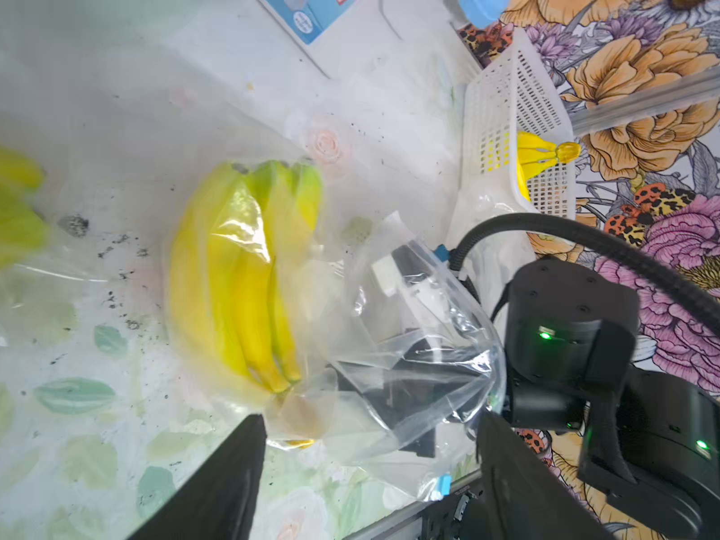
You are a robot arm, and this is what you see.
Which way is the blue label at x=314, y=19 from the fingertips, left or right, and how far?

left: 5.3 cm

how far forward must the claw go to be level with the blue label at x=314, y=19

approx. 26.4 cm

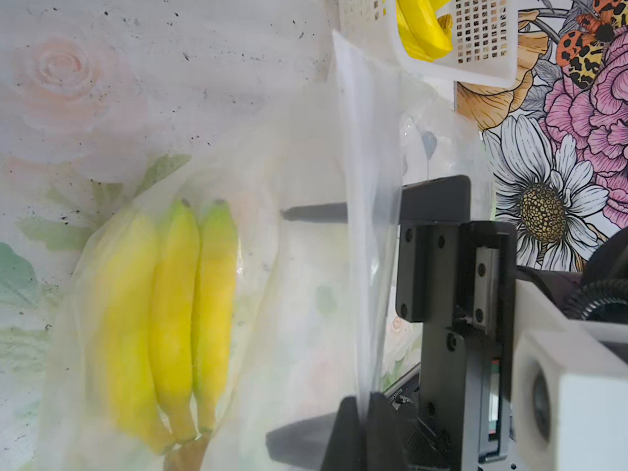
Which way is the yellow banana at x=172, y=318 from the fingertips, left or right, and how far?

left: 12.3 cm

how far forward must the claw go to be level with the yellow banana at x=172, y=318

approx. 11.7 cm

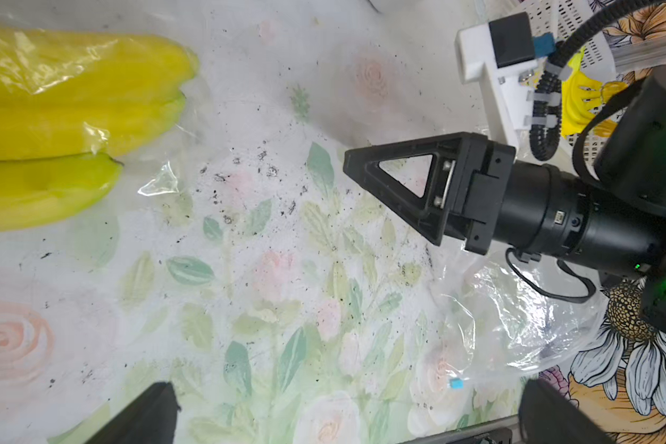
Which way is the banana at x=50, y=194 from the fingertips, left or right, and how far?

left: 14.2 cm

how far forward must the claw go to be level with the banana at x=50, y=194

approx. 8.9 cm

